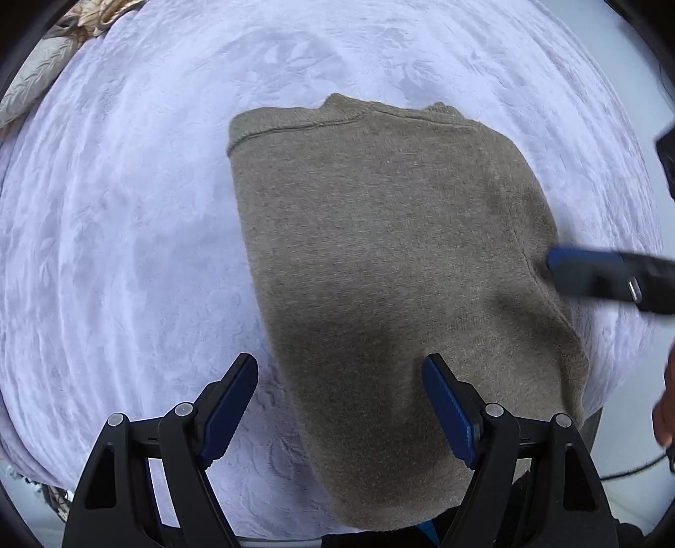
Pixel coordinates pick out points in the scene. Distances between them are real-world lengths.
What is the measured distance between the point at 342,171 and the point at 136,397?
0.21 m

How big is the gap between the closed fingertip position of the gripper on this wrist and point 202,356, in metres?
0.09

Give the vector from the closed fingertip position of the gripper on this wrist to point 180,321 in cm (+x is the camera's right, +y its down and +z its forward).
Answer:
(-10.2, -1.3, 1.5)

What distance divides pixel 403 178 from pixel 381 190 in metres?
0.02

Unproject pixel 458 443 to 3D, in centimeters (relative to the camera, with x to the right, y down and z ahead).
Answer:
(4.0, 5.2, 6.9)

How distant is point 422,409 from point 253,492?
13.0 cm

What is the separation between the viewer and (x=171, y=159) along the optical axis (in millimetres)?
154

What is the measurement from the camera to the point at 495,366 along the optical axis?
12.2 centimetres

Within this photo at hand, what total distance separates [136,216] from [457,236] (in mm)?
224

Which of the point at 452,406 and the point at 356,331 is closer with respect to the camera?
the point at 452,406

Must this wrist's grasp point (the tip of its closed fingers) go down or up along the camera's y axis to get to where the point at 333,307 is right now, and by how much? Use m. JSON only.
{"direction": "up", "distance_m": 0.026}

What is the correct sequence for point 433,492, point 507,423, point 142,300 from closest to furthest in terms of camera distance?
point 507,423
point 433,492
point 142,300

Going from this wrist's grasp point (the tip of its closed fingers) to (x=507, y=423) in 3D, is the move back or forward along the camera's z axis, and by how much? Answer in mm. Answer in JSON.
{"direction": "back", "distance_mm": 69}

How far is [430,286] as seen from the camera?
12.7 centimetres

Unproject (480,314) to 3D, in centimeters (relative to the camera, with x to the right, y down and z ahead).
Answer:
(7.7, 1.4, 12.8)

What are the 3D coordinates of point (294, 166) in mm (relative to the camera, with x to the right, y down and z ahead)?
(-25, -68, 133)

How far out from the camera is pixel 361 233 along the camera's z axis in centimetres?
12.9

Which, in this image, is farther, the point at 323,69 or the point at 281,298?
the point at 323,69

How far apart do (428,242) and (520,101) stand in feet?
0.75

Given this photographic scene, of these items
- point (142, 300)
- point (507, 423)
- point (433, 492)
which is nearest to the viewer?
point (507, 423)

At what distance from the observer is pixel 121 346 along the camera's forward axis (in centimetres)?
14.5

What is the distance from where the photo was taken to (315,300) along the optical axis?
123 mm

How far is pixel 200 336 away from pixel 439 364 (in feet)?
0.45

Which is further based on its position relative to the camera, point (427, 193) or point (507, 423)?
point (427, 193)

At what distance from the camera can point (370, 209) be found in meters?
0.13

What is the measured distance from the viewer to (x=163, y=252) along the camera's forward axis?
0.15m

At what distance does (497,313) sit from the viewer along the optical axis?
12.8cm
